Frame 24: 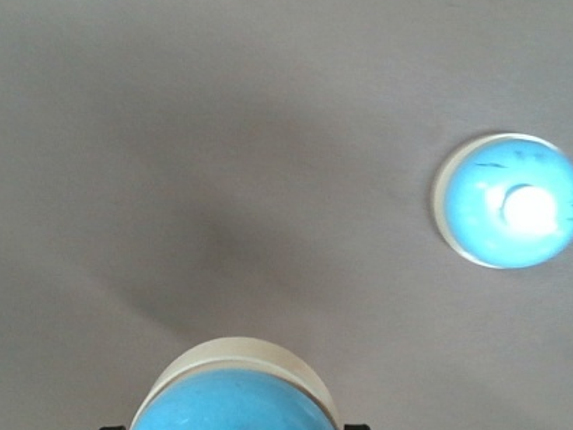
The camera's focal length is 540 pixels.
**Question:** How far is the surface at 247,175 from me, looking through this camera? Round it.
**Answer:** 11 inches, roughly.

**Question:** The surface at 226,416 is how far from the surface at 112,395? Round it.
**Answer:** 8 inches

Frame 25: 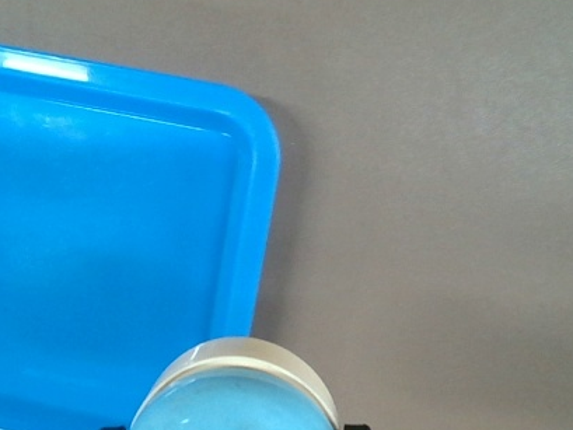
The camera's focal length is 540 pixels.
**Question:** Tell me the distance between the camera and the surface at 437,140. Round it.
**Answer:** Somewhere near 12 inches.

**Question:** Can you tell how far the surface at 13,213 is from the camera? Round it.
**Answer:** The surface at 13,213 sits about 12 inches away.

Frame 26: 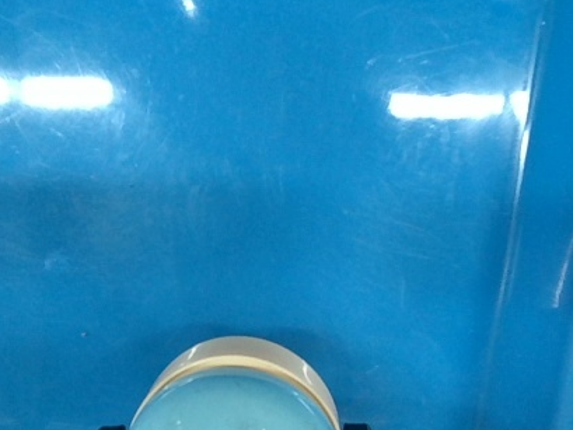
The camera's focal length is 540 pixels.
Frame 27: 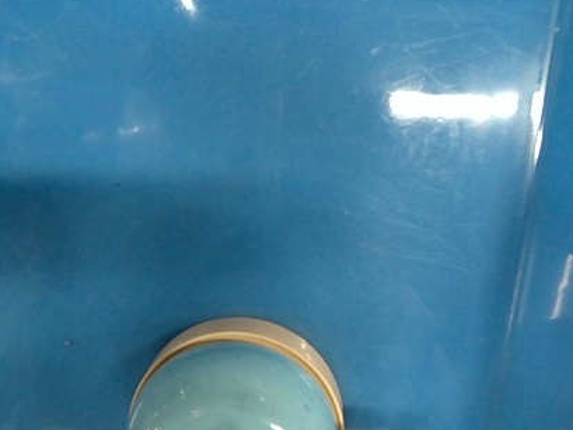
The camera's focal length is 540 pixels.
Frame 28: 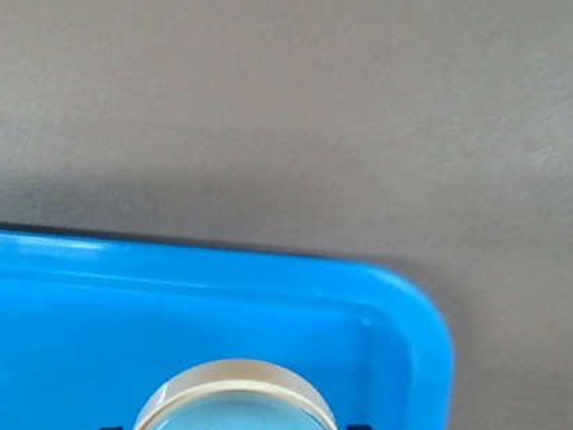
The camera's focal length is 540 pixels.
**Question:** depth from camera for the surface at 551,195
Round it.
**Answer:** Somewhere near 8 inches.

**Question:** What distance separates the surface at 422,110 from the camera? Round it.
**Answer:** It's about 8 inches away.

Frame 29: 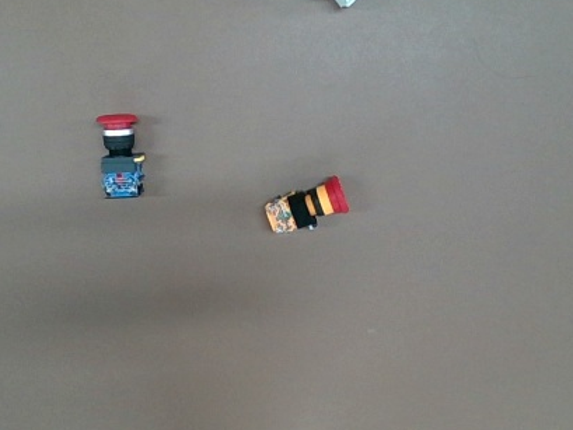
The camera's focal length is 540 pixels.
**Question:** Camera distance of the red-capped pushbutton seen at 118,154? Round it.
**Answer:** About 20 inches.

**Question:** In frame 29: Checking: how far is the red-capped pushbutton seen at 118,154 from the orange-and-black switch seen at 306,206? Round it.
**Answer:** Roughly 7 inches in a straight line.

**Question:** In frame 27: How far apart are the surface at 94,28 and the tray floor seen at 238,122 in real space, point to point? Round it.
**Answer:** They're about 2 inches apart.

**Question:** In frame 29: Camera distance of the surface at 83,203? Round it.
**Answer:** That's 22 inches.

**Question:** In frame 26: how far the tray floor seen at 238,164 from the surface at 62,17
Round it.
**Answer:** I get 3 inches.

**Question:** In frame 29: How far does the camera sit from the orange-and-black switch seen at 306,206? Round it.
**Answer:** About 21 inches from the camera.

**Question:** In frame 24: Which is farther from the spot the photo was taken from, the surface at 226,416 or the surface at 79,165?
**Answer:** The surface at 79,165, it's more distant.

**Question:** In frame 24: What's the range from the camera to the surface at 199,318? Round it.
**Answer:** Approximately 12 inches.

